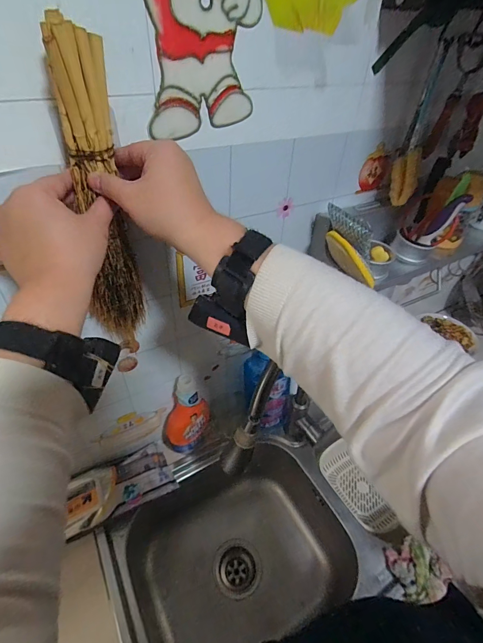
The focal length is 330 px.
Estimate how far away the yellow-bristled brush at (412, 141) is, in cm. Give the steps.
Edges: (440, 36), (399, 207)
Actual size parallel to the image plane ≈ 27.0 cm
Size in pixels = √((440 − 399)² + (207 − 36)²) = 176 px
Distance from the camera = focal length × actual size ÷ size in pixels = 330 × 27.0 ÷ 176 = 50.6 cm
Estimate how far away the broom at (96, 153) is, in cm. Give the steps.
Edges: (69, 20), (121, 340)
Actual size parallel to the image plane ≈ 34.2 cm
Size in pixels = √((121 − 69)² + (340 − 20)²) = 324 px
Distance from the camera = focal length × actual size ÷ size in pixels = 330 × 34.2 ÷ 324 = 34.8 cm
